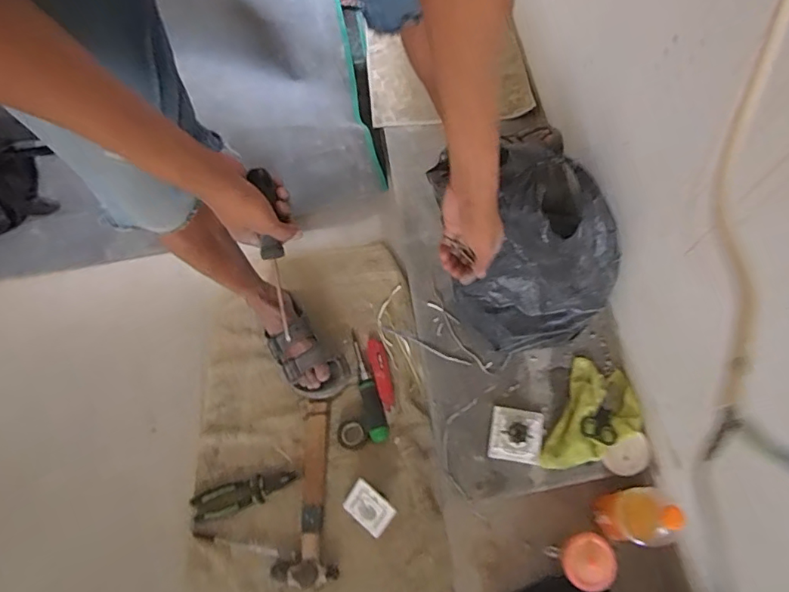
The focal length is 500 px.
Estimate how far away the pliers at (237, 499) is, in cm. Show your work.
Opposite edges: (192, 512), (299, 473)
Actual span across the line of sight ≈ 20.4 cm
Span in pixels = √((299 - 192)² + (512 - 473)²) = 114 px
Distance from the camera = focal length · actual span / span in pixels = 500 · 20.4 / 114 = 89.5 cm
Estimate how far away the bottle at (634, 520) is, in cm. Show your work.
Opposite edges: (594, 517), (685, 518)
Actual span across the line of sight ≈ 14.7 cm
Span in pixels = √((685 - 594)² + (518 - 517)²) = 91 px
Distance from the camera = focal length · actual span / span in pixels = 500 · 14.7 / 91 = 80.8 cm
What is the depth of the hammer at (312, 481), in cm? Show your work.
Opposite edges: (310, 402), (310, 589)
Actual span across the line of sight ≈ 33.4 cm
Span in pixels = 589 - 402 = 187 px
Distance from the camera = focal length · actual span / span in pixels = 500 · 33.4 / 187 = 89.3 cm
